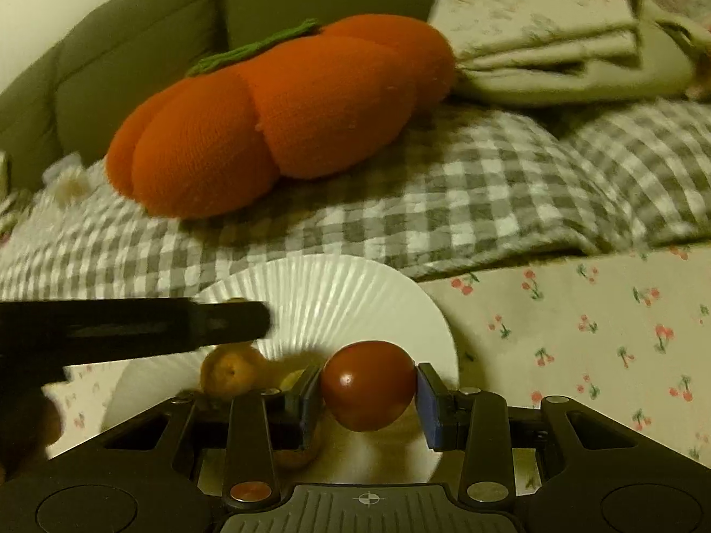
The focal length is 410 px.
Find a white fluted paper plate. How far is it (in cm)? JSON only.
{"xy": [329, 302], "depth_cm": 25.2}
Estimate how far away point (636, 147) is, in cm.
28.2
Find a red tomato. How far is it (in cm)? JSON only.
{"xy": [368, 382], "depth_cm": 12.5}
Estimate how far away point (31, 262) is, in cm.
38.7
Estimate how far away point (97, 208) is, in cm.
41.8
